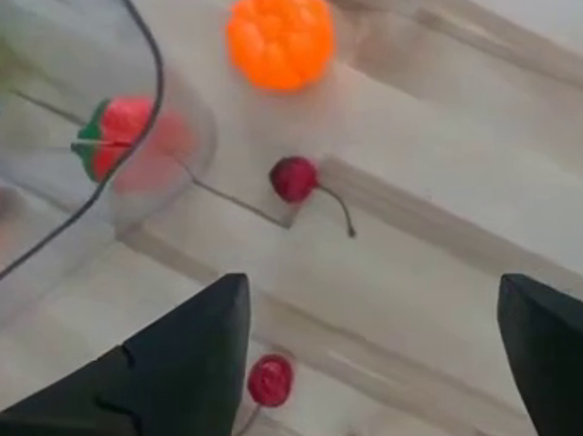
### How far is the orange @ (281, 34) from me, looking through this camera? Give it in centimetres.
The orange @ (281, 34) sits about 24.5 centimetres away.

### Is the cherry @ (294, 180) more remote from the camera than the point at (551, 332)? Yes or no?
Yes

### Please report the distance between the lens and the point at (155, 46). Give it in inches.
The camera is 11.5 inches from the point at (155, 46).

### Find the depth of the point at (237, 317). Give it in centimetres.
It's roughly 9.3 centimetres from the lens.

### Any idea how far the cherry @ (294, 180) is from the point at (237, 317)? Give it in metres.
~0.172 metres

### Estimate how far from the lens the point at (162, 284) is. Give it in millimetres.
The camera is 286 millimetres from the point at (162, 284).

